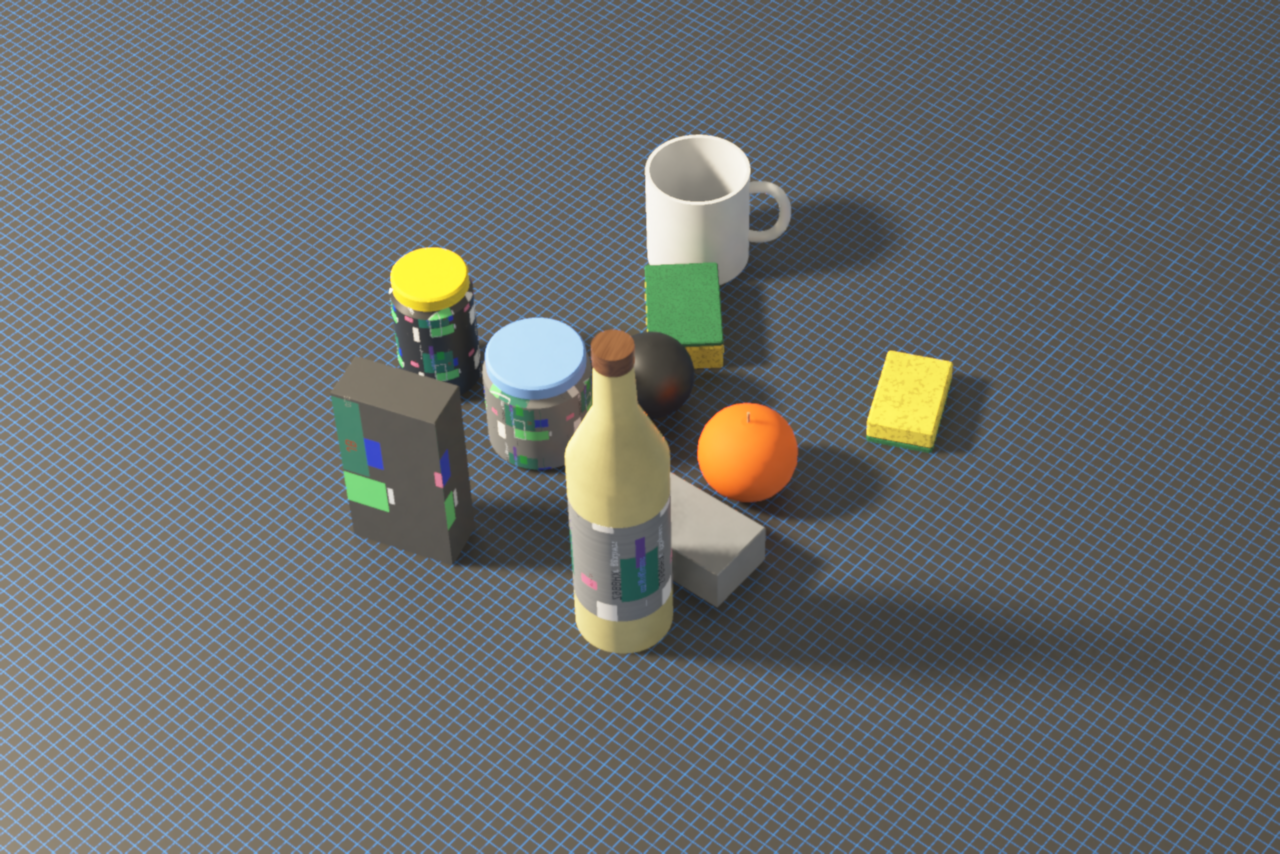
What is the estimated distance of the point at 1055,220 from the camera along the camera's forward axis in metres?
2.19

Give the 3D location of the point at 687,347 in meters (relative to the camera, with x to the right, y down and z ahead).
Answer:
(0.040, -0.067, 2.058)

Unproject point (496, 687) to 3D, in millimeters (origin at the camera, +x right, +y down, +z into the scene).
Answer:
(-110, 199, 1855)

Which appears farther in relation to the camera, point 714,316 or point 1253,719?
point 714,316

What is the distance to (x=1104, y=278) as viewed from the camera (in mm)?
2141

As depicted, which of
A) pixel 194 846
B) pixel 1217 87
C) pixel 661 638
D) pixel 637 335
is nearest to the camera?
pixel 194 846

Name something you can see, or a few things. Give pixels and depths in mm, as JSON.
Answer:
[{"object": "mug", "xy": [709, 221], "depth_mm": 2087}, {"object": "box", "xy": [404, 459], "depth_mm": 1860}]

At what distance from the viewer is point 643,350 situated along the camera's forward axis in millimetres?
1993

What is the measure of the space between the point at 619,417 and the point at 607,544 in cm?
11.6

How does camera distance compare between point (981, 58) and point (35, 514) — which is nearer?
point (35, 514)

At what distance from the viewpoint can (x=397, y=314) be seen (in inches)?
78.57

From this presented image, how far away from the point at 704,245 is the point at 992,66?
415mm

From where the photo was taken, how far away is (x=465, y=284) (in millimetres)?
1985

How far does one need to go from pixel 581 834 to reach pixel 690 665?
0.17 meters

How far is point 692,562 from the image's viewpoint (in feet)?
6.18

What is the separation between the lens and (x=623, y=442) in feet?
5.64

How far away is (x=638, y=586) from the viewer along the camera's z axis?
181.7 centimetres

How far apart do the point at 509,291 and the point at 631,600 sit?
0.42 m
